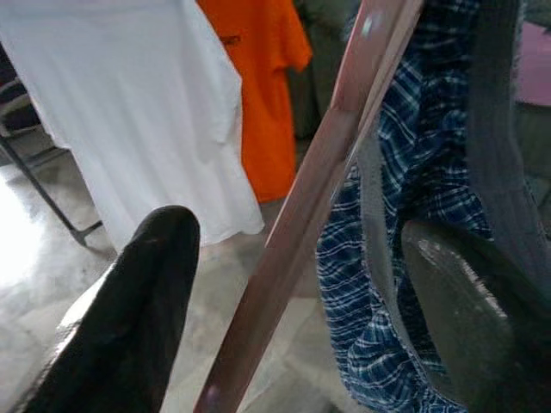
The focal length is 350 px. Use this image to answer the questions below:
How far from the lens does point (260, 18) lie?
2.557ft

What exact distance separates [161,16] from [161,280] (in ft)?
2.398

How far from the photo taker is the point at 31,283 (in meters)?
1.087

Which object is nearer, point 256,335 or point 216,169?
point 256,335

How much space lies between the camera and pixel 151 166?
0.856 m

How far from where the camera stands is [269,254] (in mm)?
99

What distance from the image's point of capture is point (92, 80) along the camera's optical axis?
737 mm

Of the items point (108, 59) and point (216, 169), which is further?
point (216, 169)

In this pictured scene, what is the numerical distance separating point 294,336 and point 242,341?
0.805 metres

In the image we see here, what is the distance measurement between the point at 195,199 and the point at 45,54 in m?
0.442

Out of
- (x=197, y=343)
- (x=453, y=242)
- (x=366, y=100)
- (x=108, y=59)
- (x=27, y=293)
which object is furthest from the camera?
(x=27, y=293)

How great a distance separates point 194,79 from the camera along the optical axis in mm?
732

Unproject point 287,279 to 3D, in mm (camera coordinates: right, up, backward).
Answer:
(3, -20, -97)

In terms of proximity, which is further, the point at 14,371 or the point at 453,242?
the point at 14,371

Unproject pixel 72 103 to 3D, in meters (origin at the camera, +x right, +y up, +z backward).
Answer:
(-0.451, 0.228, -0.760)

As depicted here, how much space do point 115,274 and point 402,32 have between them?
9.5 centimetres

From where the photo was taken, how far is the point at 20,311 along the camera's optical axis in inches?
39.86

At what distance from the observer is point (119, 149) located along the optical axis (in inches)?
32.46

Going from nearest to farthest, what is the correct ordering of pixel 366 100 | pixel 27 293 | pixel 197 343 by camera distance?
1. pixel 366 100
2. pixel 197 343
3. pixel 27 293

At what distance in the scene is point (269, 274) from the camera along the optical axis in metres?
0.097

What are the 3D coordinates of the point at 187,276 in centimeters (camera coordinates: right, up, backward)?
(-2.3, -1.8, -8.8)

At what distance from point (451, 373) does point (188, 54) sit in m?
0.747
